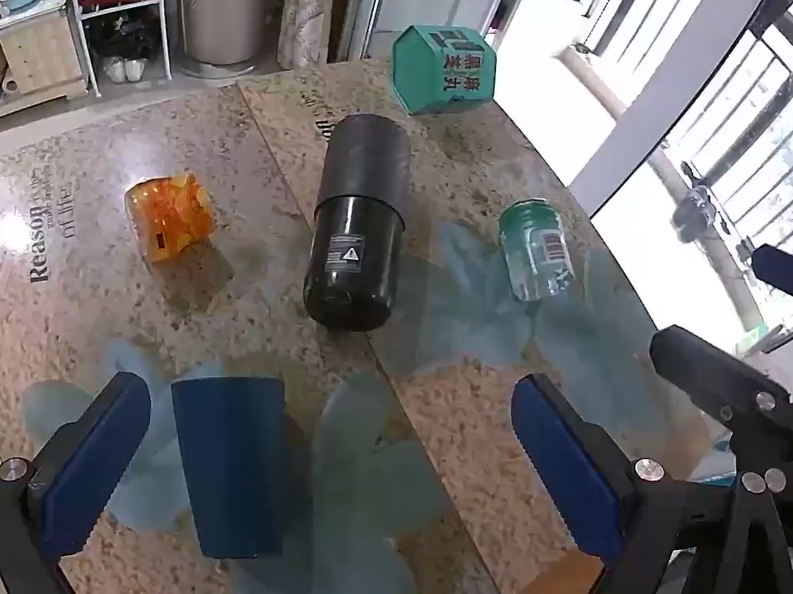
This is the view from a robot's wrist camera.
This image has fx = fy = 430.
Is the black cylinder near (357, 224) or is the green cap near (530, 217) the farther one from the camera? the green cap
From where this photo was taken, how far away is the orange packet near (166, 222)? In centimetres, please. 30.2 centimetres
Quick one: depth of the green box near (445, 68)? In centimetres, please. 41.7 centimetres
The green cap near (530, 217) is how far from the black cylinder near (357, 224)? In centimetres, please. 16.8 centimetres
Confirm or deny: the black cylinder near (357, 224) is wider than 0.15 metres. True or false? false
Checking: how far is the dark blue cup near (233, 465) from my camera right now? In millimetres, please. 221 millimetres
